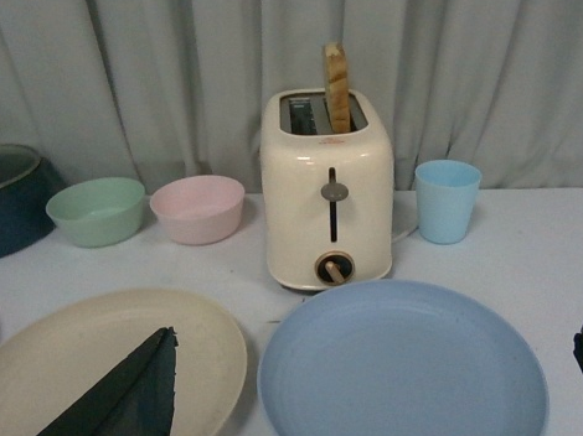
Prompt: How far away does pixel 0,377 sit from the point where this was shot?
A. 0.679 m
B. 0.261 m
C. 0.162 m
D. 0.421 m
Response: D.

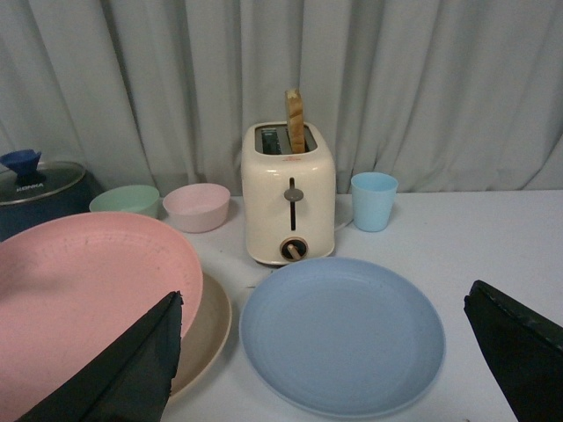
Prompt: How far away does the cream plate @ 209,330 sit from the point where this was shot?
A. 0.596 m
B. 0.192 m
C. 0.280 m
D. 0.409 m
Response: D.

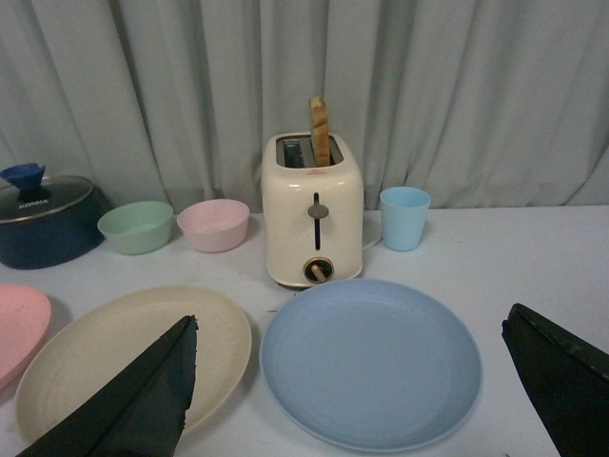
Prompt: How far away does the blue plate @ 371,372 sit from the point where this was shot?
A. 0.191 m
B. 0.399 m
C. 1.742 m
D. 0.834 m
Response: B.

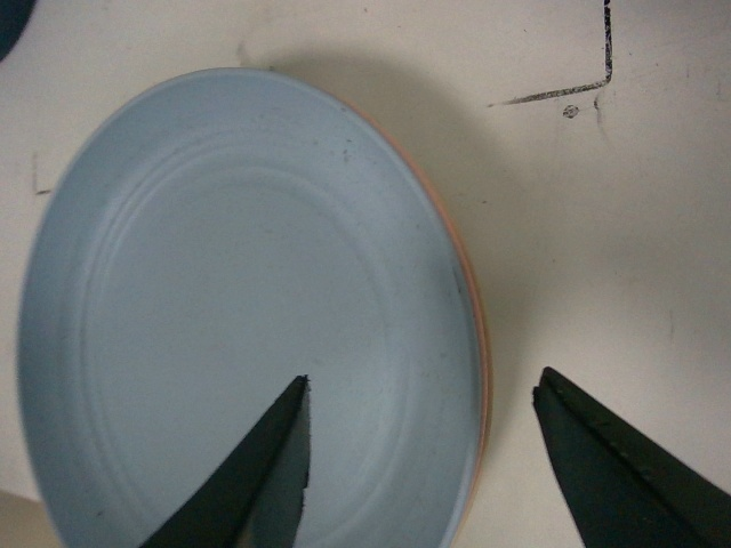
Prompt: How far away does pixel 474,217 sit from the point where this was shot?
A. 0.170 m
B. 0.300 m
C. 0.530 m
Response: A.

